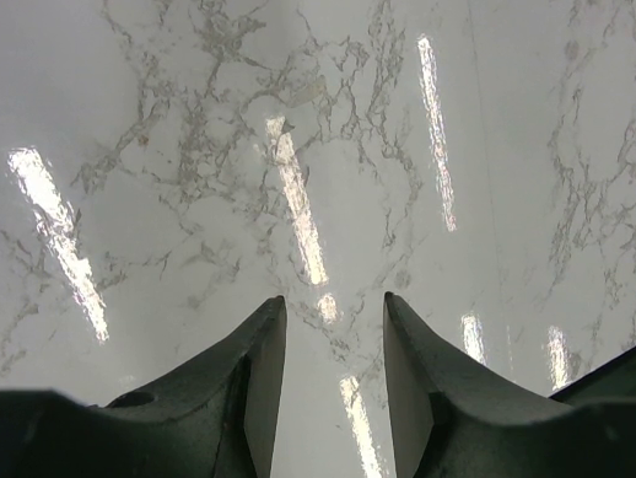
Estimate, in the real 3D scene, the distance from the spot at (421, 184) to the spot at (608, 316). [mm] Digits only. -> 243
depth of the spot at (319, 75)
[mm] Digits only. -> 262
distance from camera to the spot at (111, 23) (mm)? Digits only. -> 221
